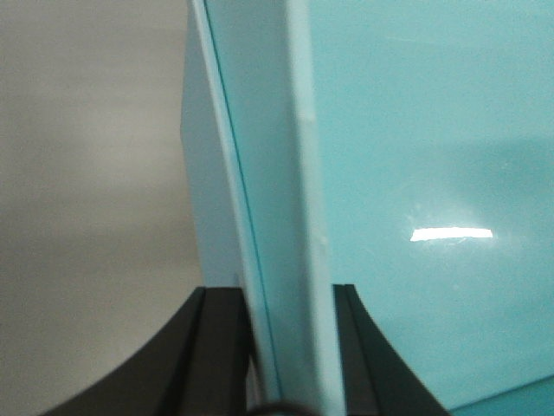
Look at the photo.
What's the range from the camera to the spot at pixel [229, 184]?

Approximately 4.3 inches.

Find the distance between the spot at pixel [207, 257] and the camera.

Approximately 8.3 inches.

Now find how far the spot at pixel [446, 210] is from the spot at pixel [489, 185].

Approximately 1.3 inches.

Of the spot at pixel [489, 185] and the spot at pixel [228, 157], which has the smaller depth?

The spot at pixel [228, 157].

